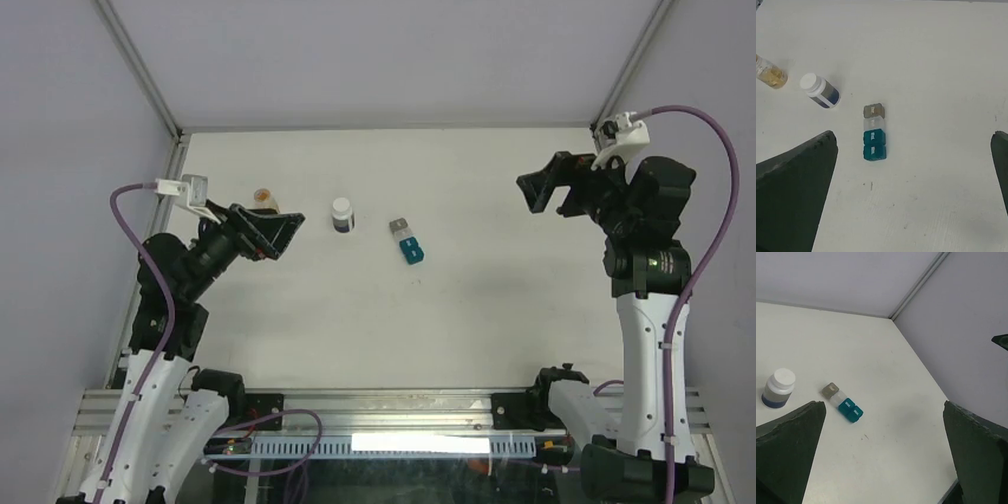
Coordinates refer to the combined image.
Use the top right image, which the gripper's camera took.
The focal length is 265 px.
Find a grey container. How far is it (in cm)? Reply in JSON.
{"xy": [874, 111], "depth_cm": 53.7}
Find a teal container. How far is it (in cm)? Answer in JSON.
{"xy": [874, 142], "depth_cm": 50.7}
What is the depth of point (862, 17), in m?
0.707
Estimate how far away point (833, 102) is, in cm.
58.7
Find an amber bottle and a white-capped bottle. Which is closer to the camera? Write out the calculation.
Amber bottle: at (766, 71), depth ≈ 62.8 cm
White-capped bottle: at (821, 91), depth ≈ 54.8 cm
Depths: 54.8 < 62.8
Answer: white-capped bottle
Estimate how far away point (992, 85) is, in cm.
52.0
